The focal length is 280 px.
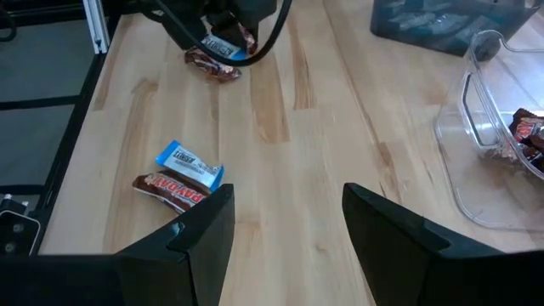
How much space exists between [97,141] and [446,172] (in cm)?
42.0

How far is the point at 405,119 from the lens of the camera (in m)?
0.343

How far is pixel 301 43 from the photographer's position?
1.423 feet

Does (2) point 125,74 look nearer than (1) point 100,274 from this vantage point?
No

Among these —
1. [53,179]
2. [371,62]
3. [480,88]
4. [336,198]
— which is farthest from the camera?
[371,62]

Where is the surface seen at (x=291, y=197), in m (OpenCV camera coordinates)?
(0.021, 0.049, 0.297)

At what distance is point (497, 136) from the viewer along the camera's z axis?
0.696 feet

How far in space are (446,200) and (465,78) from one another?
0.122 metres

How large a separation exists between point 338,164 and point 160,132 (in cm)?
22.6

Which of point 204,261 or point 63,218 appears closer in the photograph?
point 204,261

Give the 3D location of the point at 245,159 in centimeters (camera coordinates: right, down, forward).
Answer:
(-3.0, 0.9, 32.6)

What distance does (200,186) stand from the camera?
29.4 cm

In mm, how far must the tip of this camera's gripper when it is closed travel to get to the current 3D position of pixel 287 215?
184

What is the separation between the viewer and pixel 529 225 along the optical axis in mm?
265

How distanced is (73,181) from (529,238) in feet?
1.585

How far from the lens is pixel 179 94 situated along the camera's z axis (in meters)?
0.389

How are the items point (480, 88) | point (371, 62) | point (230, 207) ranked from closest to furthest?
point (230, 207) → point (480, 88) → point (371, 62)

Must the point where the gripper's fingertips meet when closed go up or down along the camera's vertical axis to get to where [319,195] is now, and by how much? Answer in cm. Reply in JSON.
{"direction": "down", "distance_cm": 2.8}

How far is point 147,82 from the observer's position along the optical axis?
1.338ft

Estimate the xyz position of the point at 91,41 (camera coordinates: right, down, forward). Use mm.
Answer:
(-310, -190, 473)

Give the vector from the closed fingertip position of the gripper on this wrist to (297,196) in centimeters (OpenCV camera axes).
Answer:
(1.7, 3.0, 18.8)

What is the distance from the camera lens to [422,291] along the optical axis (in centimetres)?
6.3

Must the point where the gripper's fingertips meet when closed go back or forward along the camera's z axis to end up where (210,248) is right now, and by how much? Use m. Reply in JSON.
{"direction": "back", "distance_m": 0.037}

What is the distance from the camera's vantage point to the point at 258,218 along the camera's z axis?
286 mm

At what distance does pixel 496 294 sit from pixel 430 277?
16 millimetres

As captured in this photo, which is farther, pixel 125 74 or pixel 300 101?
pixel 125 74

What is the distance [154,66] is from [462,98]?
1.333 ft
